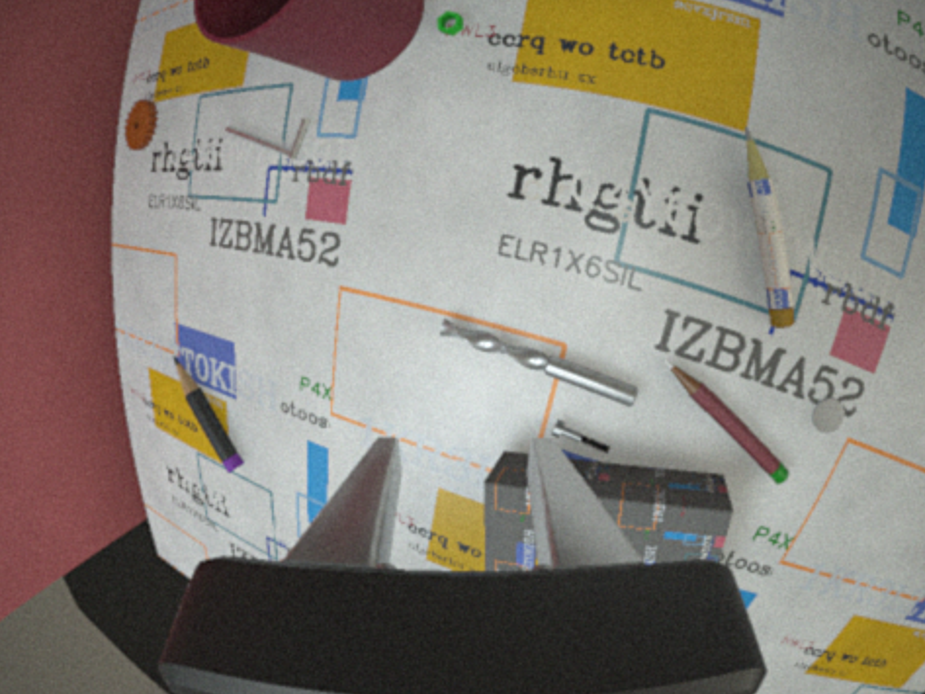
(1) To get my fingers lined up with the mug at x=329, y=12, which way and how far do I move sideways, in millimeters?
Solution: Left by 61 millimeters
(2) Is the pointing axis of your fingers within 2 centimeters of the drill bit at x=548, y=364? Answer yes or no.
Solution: No
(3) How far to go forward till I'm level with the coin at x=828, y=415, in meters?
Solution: 0.047 meters
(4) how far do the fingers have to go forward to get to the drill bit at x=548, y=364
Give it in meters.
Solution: 0.094 meters
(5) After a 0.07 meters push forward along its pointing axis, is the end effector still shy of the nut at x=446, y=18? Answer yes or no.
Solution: Yes
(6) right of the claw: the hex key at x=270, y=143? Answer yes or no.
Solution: No
